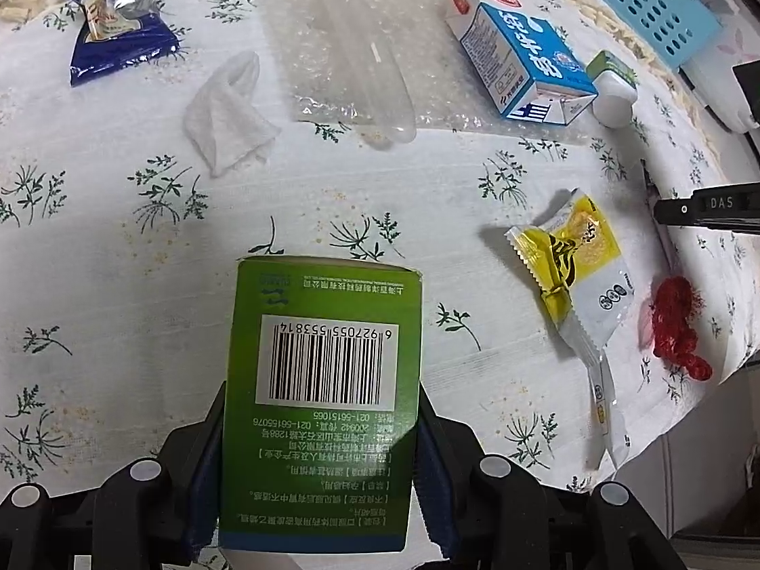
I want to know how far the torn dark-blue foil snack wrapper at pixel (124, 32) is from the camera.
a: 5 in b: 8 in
b: 8 in
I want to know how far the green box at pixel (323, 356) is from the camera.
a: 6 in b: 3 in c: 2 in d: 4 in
d: 4 in
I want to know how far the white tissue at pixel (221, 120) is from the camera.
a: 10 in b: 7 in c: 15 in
b: 7 in
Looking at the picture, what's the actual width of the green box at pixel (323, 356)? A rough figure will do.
2 in
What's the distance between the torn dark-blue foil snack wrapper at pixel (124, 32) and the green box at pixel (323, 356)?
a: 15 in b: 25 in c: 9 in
c: 9 in
